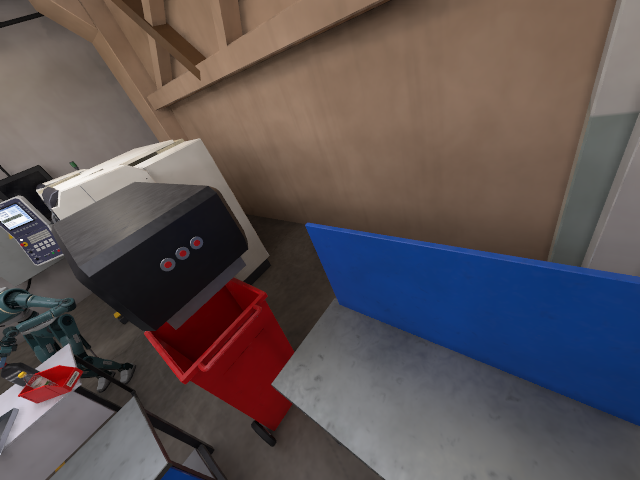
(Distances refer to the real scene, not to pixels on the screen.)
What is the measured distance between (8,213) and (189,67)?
9.479 feet

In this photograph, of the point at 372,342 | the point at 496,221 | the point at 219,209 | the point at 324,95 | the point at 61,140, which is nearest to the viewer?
the point at 372,342

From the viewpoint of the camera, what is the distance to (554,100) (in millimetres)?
1429

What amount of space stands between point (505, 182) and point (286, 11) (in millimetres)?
1977

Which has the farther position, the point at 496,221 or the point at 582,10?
the point at 496,221

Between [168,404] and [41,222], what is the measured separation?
118.26 inches

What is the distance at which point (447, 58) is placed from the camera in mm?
1589

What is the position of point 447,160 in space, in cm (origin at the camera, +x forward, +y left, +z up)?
(198.3, -100.0, 62.4)

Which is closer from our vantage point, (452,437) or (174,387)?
(452,437)

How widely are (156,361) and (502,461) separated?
2947mm

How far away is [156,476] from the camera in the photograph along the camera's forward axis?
102.5 cm

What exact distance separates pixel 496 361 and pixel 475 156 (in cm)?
153.2

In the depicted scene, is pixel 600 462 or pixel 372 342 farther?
pixel 372 342

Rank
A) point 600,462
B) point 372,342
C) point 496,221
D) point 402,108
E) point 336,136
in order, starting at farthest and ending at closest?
point 336,136
point 496,221
point 402,108
point 372,342
point 600,462

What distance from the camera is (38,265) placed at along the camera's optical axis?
3344 mm

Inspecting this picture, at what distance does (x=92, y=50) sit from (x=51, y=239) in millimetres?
2879

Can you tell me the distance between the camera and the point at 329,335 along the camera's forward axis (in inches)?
46.12

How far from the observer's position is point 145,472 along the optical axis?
104.9 cm

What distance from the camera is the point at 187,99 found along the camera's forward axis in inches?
139.21

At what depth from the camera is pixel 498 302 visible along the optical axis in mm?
679

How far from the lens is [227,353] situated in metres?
1.288

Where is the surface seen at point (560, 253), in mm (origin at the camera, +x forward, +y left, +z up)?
(1649, -1569, -88)

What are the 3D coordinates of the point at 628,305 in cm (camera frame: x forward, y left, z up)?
(49.5, -60.4, -12.8)
